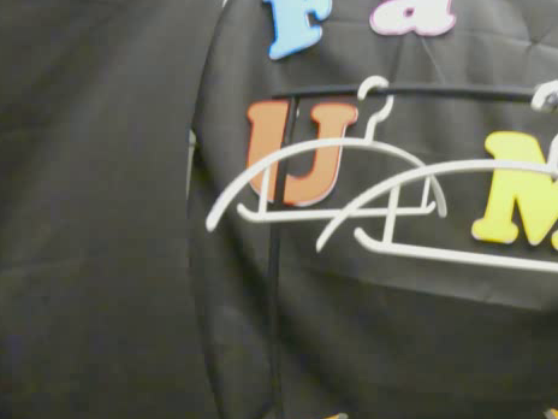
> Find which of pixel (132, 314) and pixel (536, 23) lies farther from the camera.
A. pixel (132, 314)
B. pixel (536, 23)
A
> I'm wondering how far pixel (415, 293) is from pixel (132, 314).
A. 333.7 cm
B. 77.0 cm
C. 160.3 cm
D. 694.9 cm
B
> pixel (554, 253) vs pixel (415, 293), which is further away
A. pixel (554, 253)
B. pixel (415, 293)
B
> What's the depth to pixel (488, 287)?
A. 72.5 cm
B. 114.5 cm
A
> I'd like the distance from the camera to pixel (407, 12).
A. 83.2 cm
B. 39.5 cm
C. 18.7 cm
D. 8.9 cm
A
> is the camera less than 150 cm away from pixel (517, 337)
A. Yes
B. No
A
